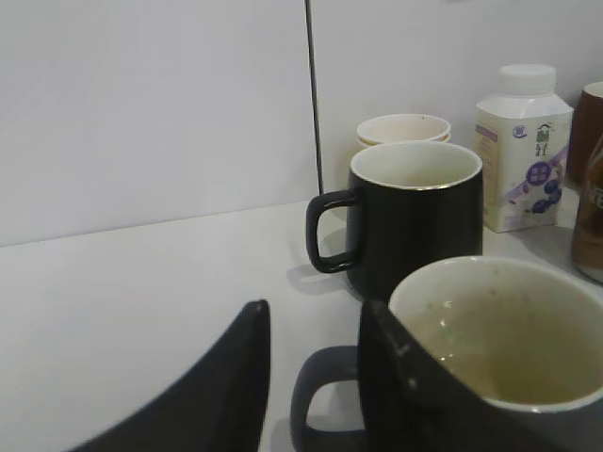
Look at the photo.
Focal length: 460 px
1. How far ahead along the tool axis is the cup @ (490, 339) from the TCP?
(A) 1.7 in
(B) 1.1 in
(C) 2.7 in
C
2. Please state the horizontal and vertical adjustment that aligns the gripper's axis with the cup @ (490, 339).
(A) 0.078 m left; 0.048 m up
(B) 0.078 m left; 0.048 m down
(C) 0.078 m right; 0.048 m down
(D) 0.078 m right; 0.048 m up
C
